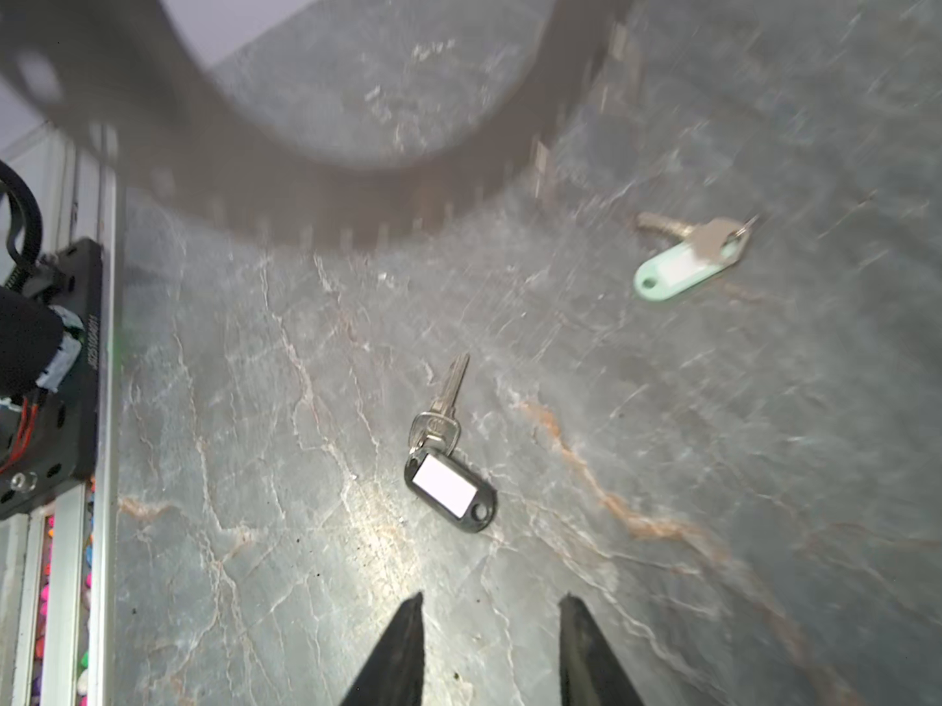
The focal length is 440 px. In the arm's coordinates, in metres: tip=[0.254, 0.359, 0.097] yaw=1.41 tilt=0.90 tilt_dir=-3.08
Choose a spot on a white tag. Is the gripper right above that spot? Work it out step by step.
White tag: pixel (437, 479)
Where the gripper would land: (547, 600)
Error right in the picture ~ -0.048 m
Error up in the picture ~ 0.048 m
Picture right, in the arm's axes = (cos(yaw), sin(yaw)) = (cos(1.41), sin(1.41)) = (0.160, 0.987)
Picture up, in the arm's axes = (-sin(yaw), cos(yaw)) = (-0.987, 0.160)
Move = error right * picture right + error up * picture up = -0.048 * (0.160, 0.987) + 0.048 * (-0.987, 0.160) = (-0.055, -0.040) m
Target = tip + move = (0.254, 0.359) + (-0.055, -0.040) = (0.199, 0.319) m
Distance to move = sqrt((-0.055)**2 + (-0.040)**2) = 0.068 m
Lined up (within 0.02 m)? 0.068 >= 0.02, so no
